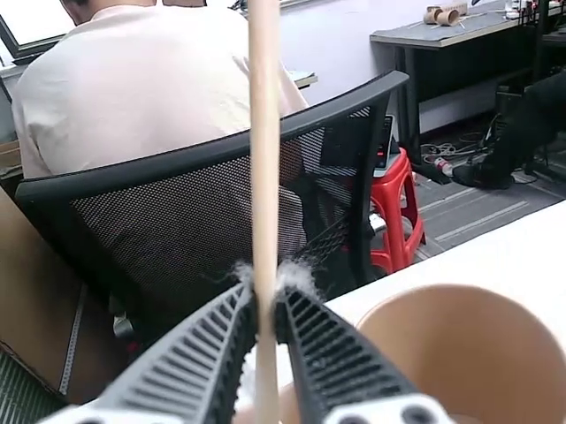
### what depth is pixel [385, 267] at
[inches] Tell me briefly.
Depth: 40.7 inches.

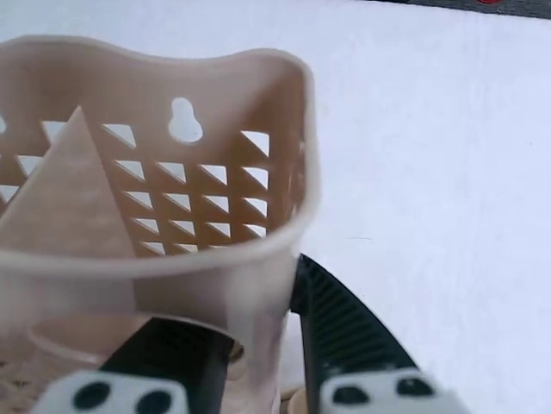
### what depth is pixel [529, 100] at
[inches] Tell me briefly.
Depth: 9.4 inches.

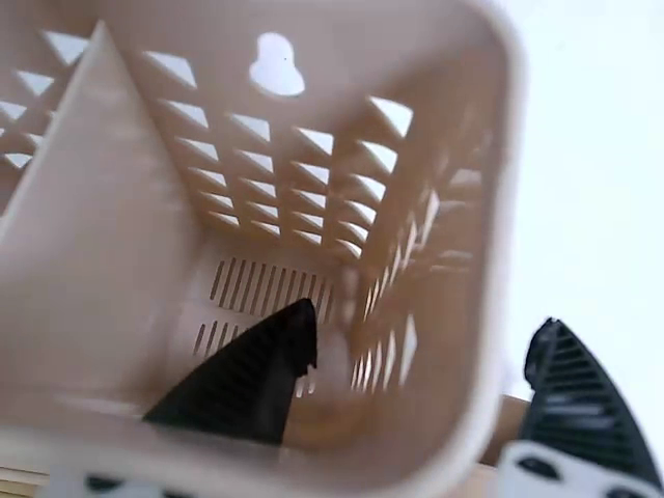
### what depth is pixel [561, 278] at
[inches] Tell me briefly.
Depth: 8.4 inches.

